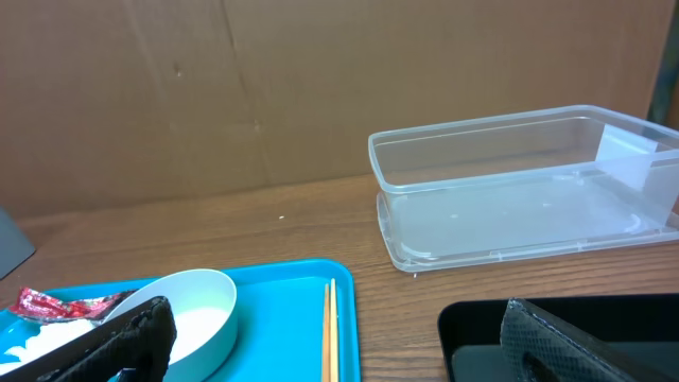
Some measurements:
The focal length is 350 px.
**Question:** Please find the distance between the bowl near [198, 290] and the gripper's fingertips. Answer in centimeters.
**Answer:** Estimated at 30.6 cm.

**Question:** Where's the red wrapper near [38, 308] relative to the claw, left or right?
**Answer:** Pretty sure it's left.

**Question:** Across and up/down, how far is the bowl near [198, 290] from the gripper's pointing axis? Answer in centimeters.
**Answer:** The alignment correction needed for the bowl near [198, 290] in the gripper frame is 14.4 cm left and 17.2 cm down.

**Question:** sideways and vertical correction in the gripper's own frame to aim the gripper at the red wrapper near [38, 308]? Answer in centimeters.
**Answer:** The gripper should go 32.2 cm left and 19.8 cm down.

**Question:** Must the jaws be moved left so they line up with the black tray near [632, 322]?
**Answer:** No.

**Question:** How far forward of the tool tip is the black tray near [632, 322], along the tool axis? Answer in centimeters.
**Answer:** Around 12.1 cm forward.

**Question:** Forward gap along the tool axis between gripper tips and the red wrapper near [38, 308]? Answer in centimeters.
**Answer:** Around 20.7 cm forward.

